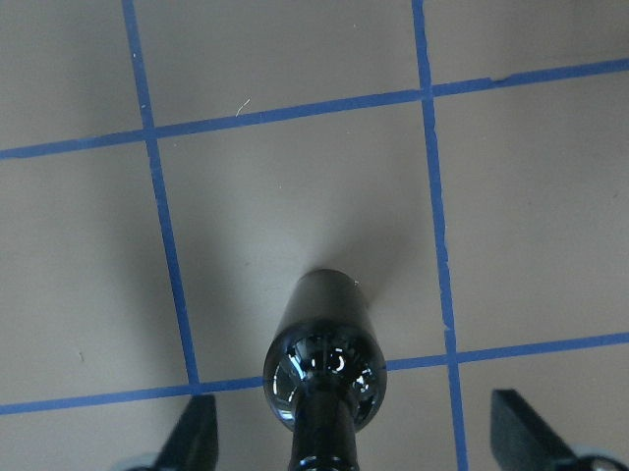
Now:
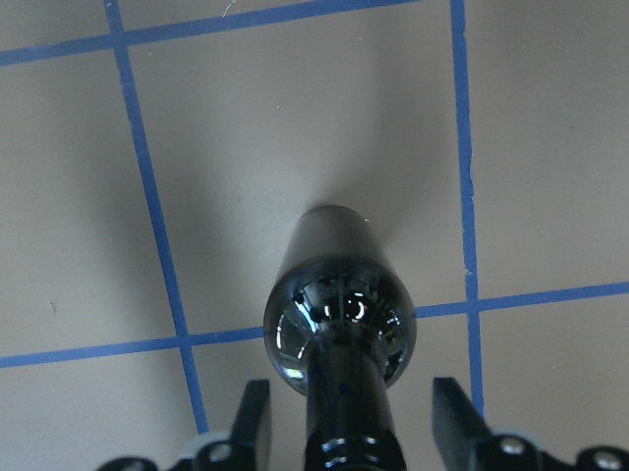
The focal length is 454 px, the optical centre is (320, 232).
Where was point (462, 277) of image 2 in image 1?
[441, 332]
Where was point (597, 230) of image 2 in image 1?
[558, 291]
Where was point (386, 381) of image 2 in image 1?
[358, 422]
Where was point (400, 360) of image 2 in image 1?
[372, 405]
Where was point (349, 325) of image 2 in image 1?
[330, 375]
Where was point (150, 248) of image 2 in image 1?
[169, 306]
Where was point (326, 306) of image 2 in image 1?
[313, 359]
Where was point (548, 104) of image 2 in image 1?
[509, 185]
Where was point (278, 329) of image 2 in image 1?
[275, 377]
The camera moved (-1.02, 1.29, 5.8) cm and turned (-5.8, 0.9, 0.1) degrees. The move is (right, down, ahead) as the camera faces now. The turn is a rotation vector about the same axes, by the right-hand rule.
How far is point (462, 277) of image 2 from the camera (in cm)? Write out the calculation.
Match in image 1: (441, 332)
Lens distortion: small
With the camera's turn undone = (441, 332) rotated by (5.8, -0.9, -0.1) degrees = (432, 284)
Parallax in x = 432 - 462 = -30 px
Pixels from centre = 432 - 320 = 112 px
Depth = (focal length * move right - pixels from centre * move ahead) / parallax = (454 * (-1.02) - 112 * 5.8) / (-30) = (-463.08 - 649.6) / (-30) = -1112.68 / (-30) = 37.1 cm
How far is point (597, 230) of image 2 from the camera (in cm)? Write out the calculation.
Match in image 1: (558, 291)
Lens distortion: small
With the camera's turn undone = (558, 291) rotated by (5.8, -0.9, -0.1) degrees = (547, 244)
Parallax in x = 547 - 597 = -50 px
Pixels from centre = 547 - 320 = 227 px
Depth = (focal length * move right - pixels from centre * move ahead) / parallax = (454 * (-1.02) - 227 * 5.8) / (-50) = (-463.08 - 1316.6) / (-50) = -1779.68 / (-50) = 35.6 cm
